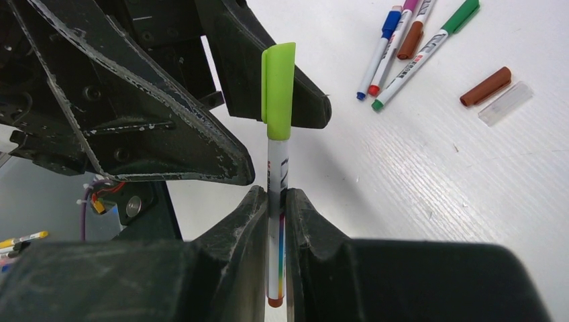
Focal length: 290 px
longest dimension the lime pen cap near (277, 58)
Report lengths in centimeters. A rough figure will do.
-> 4 centimetres.
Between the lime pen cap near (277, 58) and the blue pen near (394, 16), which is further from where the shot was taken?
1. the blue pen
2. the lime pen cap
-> 1
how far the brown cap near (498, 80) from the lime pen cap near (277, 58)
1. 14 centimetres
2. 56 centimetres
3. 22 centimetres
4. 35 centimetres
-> 3
